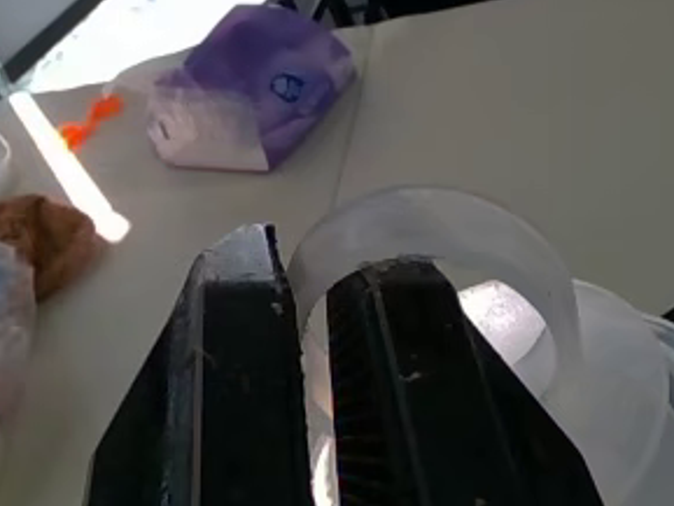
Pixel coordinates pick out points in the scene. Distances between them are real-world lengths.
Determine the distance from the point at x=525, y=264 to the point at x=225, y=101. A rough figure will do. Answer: about 476 millimetres
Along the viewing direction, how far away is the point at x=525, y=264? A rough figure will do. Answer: about 96 millimetres
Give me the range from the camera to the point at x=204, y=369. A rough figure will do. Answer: about 71 millimetres
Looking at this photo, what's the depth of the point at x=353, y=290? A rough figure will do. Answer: about 86 millimetres
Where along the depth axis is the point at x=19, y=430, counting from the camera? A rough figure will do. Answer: about 444 millimetres
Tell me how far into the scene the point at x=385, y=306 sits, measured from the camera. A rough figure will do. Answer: about 83 millimetres
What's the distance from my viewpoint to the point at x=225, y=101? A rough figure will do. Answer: about 554 millimetres
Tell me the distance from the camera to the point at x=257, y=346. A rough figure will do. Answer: about 75 millimetres
